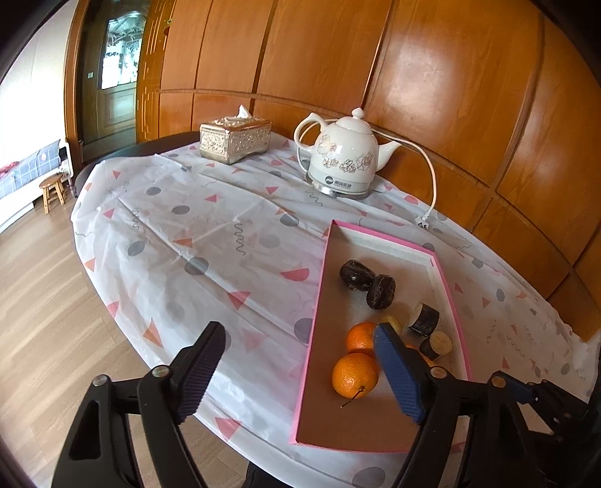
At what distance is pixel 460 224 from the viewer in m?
0.49

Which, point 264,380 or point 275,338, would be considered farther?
point 275,338

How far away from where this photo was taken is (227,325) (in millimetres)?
213

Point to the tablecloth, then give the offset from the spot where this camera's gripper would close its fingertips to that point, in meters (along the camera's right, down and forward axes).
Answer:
(210, 233), offset (-0.125, -0.075, 0.181)

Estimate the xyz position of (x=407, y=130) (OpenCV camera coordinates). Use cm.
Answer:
(26.6, -32.0, 45.4)

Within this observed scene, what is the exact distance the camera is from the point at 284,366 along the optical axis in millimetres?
196

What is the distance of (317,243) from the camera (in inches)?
13.45

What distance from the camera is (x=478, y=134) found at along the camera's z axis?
0.35m

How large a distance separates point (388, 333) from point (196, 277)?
21.7cm

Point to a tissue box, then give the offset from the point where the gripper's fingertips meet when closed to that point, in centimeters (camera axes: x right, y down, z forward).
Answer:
(235, 140), offset (-15.1, -32.1, 35.1)

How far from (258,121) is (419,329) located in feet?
1.94

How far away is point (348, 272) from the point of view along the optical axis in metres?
0.26

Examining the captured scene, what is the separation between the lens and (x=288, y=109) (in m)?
0.60

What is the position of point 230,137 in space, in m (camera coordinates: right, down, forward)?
(-0.158, -0.288, 0.467)

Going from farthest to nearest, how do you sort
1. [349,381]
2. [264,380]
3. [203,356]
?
1. [264,380]
2. [349,381]
3. [203,356]

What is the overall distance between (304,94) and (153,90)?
186.4cm

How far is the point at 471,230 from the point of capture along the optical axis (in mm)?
474

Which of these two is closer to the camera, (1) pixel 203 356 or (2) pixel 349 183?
(1) pixel 203 356

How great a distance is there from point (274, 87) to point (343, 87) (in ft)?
0.75
